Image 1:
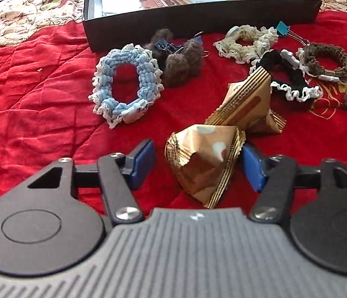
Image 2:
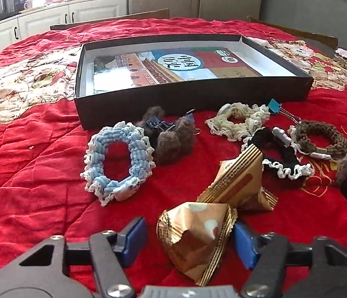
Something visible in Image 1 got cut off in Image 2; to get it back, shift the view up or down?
down
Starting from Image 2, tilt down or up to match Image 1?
down
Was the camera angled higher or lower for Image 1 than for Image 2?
lower
